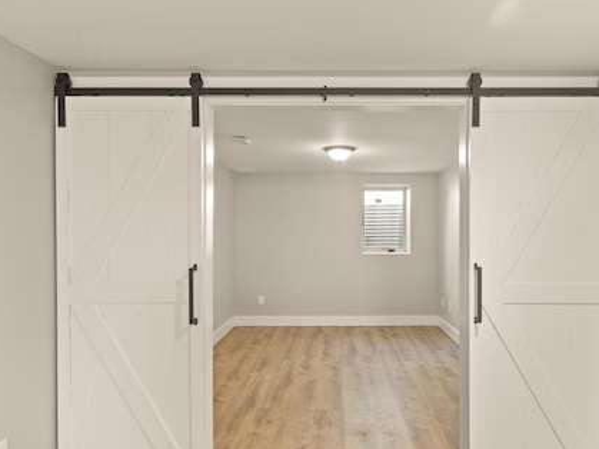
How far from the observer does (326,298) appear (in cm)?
790

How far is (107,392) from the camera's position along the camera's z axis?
2867 mm

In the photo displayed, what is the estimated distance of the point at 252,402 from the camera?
4.31m

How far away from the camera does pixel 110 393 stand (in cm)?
287

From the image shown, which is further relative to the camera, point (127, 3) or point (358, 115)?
point (358, 115)

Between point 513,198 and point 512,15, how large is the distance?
1.02 meters

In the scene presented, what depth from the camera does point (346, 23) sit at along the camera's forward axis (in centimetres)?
224

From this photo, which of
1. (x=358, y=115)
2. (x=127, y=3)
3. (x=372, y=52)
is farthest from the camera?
(x=358, y=115)

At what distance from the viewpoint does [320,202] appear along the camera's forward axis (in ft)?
26.0

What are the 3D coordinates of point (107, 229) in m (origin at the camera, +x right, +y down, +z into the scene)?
(-1.05, 0.03, 2.90)

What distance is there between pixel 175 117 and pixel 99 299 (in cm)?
108

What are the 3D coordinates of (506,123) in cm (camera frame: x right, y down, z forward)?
(116, -57, 276)

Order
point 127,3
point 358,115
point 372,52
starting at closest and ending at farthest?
point 127,3, point 372,52, point 358,115

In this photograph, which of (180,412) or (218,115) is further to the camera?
(218,115)

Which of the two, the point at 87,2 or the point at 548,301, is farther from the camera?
the point at 548,301

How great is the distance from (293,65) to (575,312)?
2.07m

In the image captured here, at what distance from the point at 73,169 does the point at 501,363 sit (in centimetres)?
260

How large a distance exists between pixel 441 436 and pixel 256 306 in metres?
4.83

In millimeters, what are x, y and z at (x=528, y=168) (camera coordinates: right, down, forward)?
(1280, -316, 2727)

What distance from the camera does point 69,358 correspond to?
2.88 m

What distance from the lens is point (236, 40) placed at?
247 centimetres

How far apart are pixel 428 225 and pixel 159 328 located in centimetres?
571

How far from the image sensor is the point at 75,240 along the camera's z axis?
2907 mm
